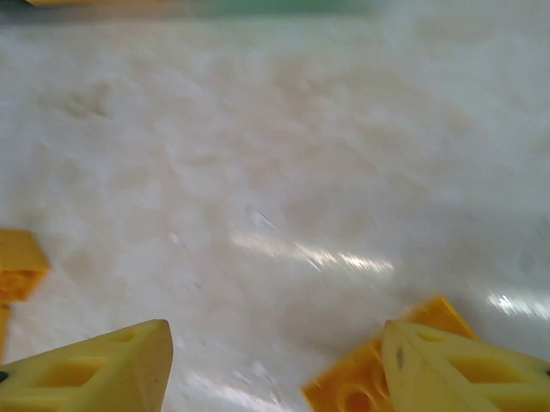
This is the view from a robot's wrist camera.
Operator: Which side of the yellow lego at pixel x=23, y=263 would you tap to send it away from the middle of the picture, left or right?
Robot: right
Operator: If a cloth is pulled across the picture starting from the right edge, which gets covered first: the yellow lego at pixel x=23, y=263 or the orange lego at pixel x=352, y=386?
Robot: the orange lego
